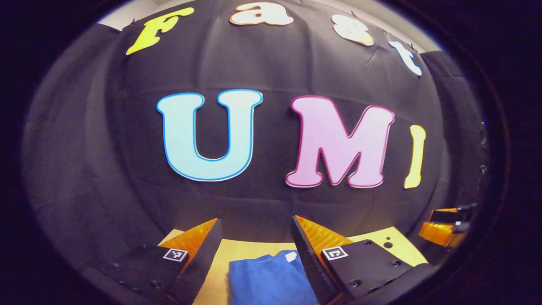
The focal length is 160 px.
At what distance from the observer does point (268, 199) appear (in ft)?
1.608

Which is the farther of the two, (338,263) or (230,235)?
(230,235)

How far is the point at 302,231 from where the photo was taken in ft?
0.331

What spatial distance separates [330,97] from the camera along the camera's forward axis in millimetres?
377

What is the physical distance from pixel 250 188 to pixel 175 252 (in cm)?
43.1

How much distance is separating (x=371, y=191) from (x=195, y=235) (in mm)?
519

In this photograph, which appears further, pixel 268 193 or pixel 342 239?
pixel 268 193

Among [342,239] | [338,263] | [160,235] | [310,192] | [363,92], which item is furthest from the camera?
[160,235]

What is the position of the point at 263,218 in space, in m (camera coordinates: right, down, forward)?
(-0.023, 0.270, 0.516)

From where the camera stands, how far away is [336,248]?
0.066 meters

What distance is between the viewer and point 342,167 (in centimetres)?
41.9

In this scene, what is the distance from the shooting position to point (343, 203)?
1.465ft

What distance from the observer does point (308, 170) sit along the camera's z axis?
43.7cm

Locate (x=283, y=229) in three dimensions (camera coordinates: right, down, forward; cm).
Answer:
(5.4, 33.3, 52.8)

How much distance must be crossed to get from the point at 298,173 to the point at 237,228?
35.2cm

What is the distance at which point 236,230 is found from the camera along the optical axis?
1.760 ft

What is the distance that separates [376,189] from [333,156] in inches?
8.55

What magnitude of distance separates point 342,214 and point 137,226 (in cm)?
95.1

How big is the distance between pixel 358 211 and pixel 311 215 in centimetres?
17.3

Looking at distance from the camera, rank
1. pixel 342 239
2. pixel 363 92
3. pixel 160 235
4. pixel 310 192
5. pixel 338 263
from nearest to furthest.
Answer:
pixel 338 263
pixel 342 239
pixel 363 92
pixel 310 192
pixel 160 235

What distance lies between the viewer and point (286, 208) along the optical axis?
19.50 inches

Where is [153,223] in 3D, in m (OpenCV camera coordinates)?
(-0.597, 0.412, 0.551)

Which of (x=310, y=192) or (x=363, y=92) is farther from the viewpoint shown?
(x=310, y=192)
